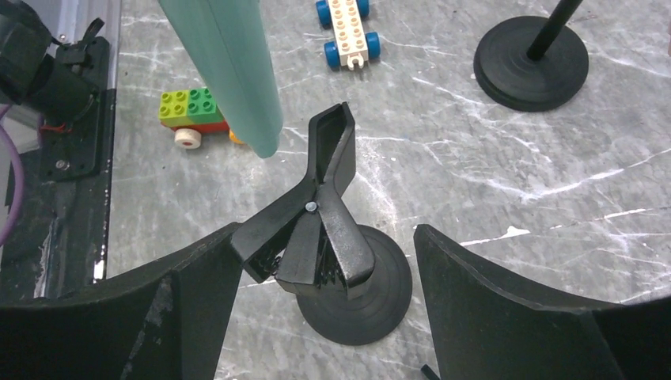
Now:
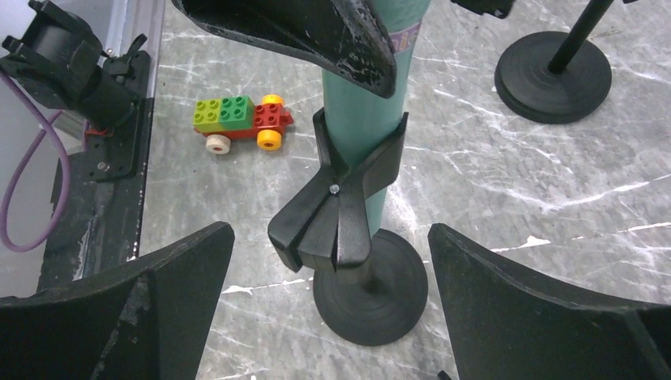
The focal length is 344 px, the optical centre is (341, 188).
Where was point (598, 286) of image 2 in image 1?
[575, 274]
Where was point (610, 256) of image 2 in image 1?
[587, 244]
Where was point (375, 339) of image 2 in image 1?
[359, 338]
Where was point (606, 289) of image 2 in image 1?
[583, 276]
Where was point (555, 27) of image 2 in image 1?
[534, 11]
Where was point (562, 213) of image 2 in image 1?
[541, 202]
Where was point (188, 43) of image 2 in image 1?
[151, 29]
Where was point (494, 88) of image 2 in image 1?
[473, 75]
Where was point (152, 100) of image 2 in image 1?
[113, 91]
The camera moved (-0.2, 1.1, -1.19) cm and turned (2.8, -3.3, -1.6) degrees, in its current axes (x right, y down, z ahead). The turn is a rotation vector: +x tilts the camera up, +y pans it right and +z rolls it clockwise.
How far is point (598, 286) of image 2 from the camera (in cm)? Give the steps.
Same point in image 1: (575, 274)
Lens distortion: small
Without the rotation = (575, 274) rotated by (-2.8, 3.3, 1.6) degrees = (606, 303)
Shift in y = 303 − 286 = 17 px
Pixels from centre = 303 − 188 = 115 px
Depth = (focal length × move down − pixels from centre × move ahead) / shift = (344 × 1.1 − 115 × (-1.19)) / 17 = (378.4 − (-136.85)) / 17 = 515.25 / 17 = 30.3 cm
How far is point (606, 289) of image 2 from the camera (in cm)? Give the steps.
Same point in image 1: (583, 276)
Lens distortion: small
Without the rotation = (583, 276) rotated by (-2.8, 3.3, 1.6) degrees = (615, 306)
Shift in y = 306 − 289 = 17 px
Pixels from centre = 306 − 188 = 118 px
Depth = (focal length × move down − pixels from centre × move ahead) / shift = (344 × 1.1 − 118 × (-1.19)) / 17 = (378.4 − (-140.42)) / 17 = 518.82 / 17 = 30.5 cm
